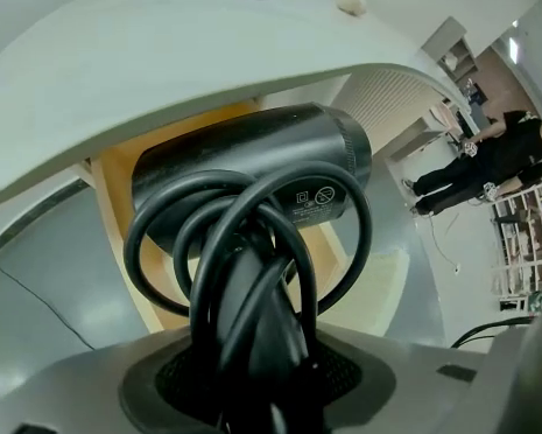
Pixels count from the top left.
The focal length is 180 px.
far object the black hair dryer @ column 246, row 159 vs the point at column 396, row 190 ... The point at column 396, row 190.
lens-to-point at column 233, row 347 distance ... 6.2 centimeters.
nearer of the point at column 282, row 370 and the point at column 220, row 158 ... The point at column 282, row 370.
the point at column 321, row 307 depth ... 10.7 centimeters.
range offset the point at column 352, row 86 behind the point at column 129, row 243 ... 45.6 centimeters.
